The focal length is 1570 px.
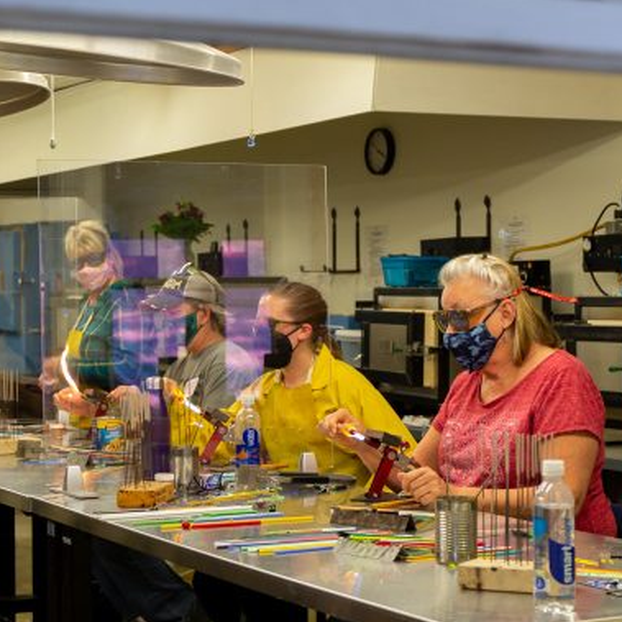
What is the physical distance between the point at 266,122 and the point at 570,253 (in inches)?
65.0

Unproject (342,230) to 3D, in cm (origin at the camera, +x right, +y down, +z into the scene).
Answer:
(18, -47, 929)

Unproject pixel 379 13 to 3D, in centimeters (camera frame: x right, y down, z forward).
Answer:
(5, -20, 105)

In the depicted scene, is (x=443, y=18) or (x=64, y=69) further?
(x=64, y=69)

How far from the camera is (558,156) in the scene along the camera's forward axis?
293 inches

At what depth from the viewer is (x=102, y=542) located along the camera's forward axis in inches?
216

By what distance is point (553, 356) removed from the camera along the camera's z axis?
166 inches

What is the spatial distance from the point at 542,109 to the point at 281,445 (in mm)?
2558

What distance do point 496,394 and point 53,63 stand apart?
1487mm

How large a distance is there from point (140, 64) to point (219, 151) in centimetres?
531

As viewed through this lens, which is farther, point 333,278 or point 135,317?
point 333,278

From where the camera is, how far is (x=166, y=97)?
350 inches

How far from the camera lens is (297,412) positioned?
5.14m

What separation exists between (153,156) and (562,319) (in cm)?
316

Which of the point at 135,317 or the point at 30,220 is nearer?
the point at 135,317

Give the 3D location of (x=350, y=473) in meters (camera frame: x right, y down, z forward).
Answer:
(0.12, 0.51, 4.87)

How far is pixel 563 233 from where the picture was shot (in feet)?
24.0

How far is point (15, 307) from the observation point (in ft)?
35.1

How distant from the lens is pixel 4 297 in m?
11.6

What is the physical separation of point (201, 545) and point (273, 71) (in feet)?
14.6

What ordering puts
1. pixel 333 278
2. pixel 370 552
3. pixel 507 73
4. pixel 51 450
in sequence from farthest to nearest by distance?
pixel 333 278 → pixel 507 73 → pixel 51 450 → pixel 370 552

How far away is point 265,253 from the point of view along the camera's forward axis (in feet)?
20.6

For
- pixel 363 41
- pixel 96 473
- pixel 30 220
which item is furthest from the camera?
pixel 30 220
